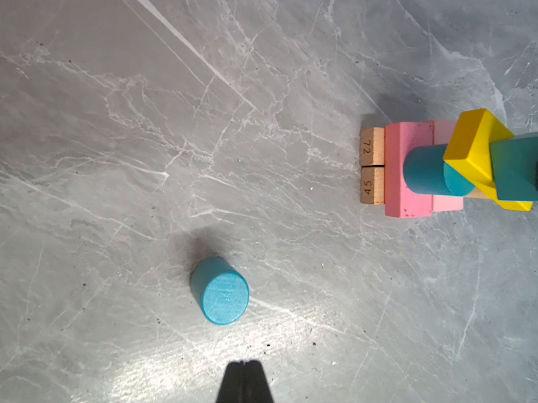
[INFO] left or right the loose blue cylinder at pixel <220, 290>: Left.
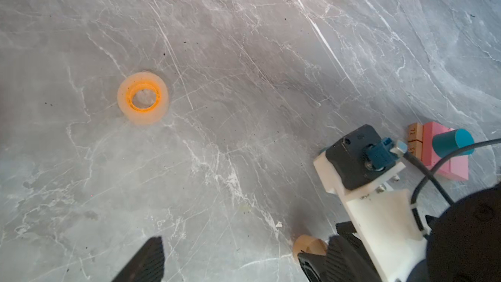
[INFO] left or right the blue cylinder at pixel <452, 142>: Right.
